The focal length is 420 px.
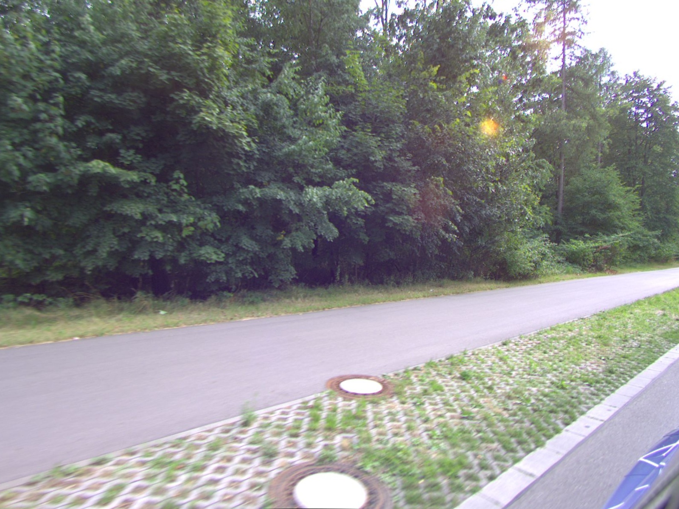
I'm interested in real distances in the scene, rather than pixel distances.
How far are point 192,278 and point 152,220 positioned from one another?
8.20 feet

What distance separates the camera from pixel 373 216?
13869 mm

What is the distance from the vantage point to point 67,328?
254 inches

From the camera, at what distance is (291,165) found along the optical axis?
11.5 metres

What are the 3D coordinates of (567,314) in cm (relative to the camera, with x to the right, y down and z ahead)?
(503, 129, 970)

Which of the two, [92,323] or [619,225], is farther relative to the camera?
[619,225]

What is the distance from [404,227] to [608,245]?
71.9 ft

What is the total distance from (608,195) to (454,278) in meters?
19.9

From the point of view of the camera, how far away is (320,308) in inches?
375

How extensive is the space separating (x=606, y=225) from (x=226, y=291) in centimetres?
2991

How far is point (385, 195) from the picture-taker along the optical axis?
42.4 ft

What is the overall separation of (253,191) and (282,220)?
7.05 ft

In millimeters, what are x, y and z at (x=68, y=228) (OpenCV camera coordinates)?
(-5696, -518, 8538)

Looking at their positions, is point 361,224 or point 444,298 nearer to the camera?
point 444,298

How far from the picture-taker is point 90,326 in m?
6.68

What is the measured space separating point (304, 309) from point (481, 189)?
10.2 meters

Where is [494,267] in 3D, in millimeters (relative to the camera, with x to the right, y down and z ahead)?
(6255, 489, 17540)

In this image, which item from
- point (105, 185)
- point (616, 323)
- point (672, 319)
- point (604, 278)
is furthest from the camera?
point (604, 278)

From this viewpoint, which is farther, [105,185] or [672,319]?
[105,185]

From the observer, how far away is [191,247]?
30.7ft

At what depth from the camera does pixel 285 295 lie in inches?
423

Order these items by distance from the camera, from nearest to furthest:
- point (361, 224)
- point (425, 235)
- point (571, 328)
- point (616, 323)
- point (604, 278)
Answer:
1. point (571, 328)
2. point (616, 323)
3. point (361, 224)
4. point (425, 235)
5. point (604, 278)

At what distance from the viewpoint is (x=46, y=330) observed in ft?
20.6
